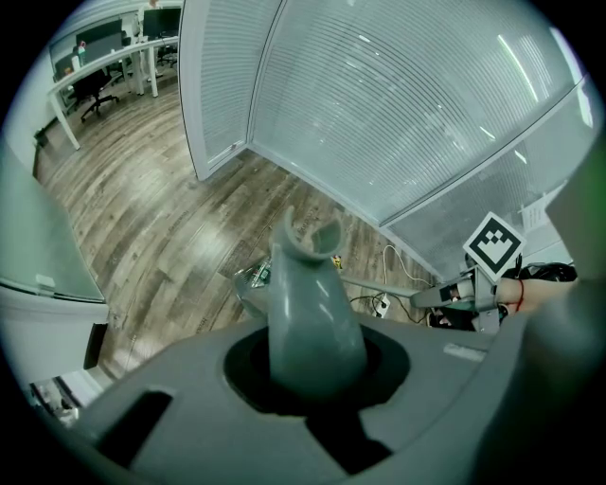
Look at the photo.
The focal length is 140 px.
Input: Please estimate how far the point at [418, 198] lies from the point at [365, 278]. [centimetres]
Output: The distance from the point at [418, 198] to the point at [365, 278] is 66.4 cm.
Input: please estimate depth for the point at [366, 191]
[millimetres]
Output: The point at [366, 191] appears at a camera distance of 949 mm.
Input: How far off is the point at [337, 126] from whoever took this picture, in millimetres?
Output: From the viewpoint of this photo, the point at [337, 126] is 665 mm away.
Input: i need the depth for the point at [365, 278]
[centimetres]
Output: The depth of the point at [365, 278] is 92.1 cm.
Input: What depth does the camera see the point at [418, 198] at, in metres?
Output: From the viewpoint of this photo, the point at [418, 198] is 0.805 m away.
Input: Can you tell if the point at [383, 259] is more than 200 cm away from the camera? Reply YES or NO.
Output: NO
